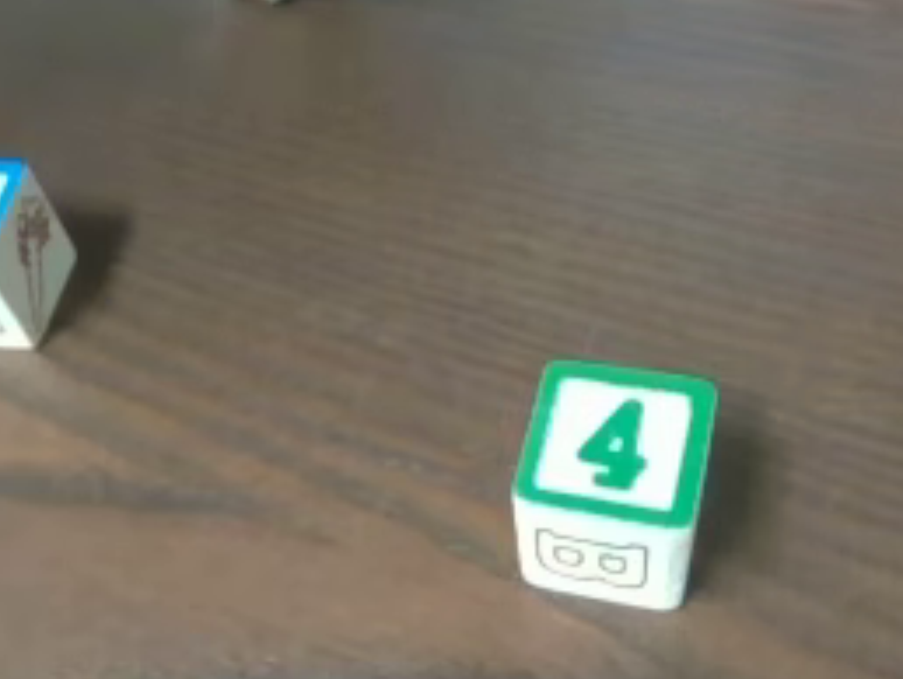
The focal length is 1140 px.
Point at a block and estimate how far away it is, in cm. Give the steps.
Position in the image: (614, 460)
Edges: (590, 595), (630, 367)
Size in pixels = sqrt((630 - 590)^2 + (595 - 367)^2) = 231 px
Actual size: about 4.1 cm
Distance = focal length * actual size / size in pixels = 1140 * 4.1 / 231 = 20.2 cm
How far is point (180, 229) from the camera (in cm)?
27.3
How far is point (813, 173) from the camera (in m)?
0.249
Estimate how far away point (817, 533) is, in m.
0.206
